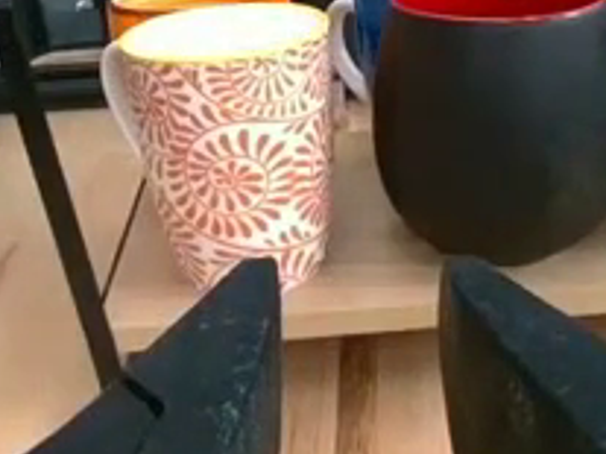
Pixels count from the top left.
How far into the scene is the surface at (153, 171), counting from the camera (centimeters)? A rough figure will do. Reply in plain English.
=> 37 cm.
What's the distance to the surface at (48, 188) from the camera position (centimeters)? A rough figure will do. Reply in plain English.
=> It's about 35 cm away.
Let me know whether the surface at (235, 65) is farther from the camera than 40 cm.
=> no
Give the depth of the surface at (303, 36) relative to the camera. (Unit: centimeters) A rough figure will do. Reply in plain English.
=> 35 cm, roughly.
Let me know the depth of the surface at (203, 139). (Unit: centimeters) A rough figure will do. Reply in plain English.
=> Looks like 35 cm.
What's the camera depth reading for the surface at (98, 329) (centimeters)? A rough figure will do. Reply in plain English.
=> Roughly 38 cm.
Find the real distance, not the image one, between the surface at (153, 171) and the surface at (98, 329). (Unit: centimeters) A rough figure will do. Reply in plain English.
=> It's about 7 cm.
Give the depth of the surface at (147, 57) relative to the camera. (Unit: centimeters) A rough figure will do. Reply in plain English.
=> I'd estimate 34 cm.
